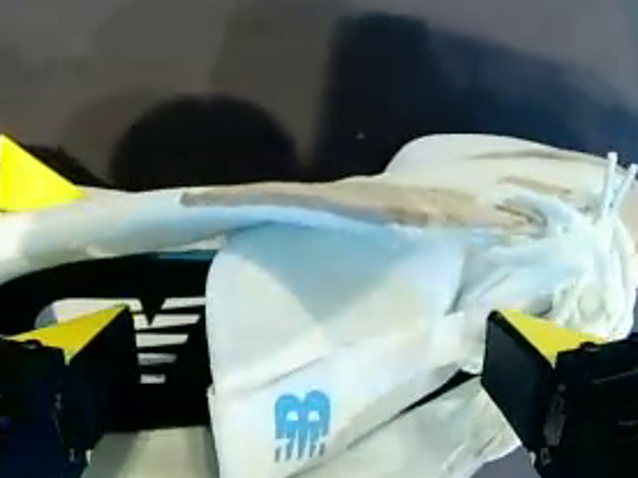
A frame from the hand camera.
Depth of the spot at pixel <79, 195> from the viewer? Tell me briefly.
The depth of the spot at pixel <79, 195> is 5.0 in.
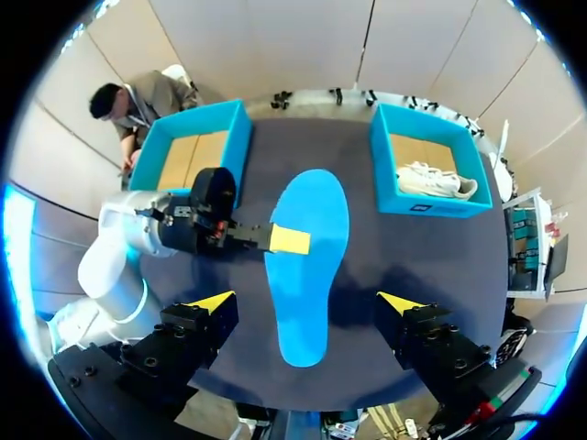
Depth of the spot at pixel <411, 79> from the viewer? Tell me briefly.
The depth of the spot at pixel <411, 79> is 48.4 in.
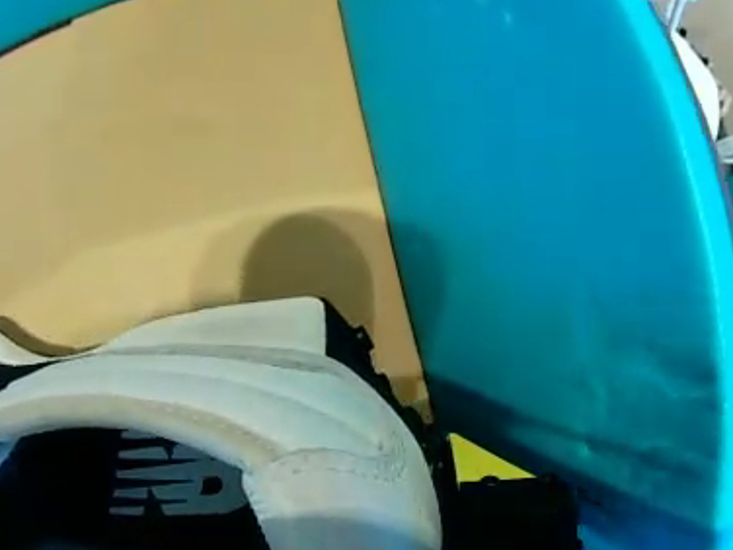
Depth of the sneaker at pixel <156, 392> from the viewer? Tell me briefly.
The depth of the sneaker at pixel <156, 392> is 3.0 in.
